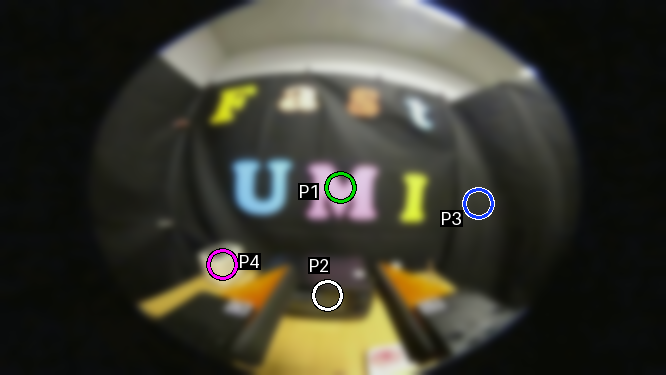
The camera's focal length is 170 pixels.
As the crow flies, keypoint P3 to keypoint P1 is 92.1 centimetres.
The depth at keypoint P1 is 86.2 centimetres.
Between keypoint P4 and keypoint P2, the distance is 42.2 centimetres.
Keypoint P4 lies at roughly 48.4 centimetres from the camera.
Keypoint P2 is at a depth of 37.2 centimetres.
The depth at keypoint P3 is 84.0 centimetres.
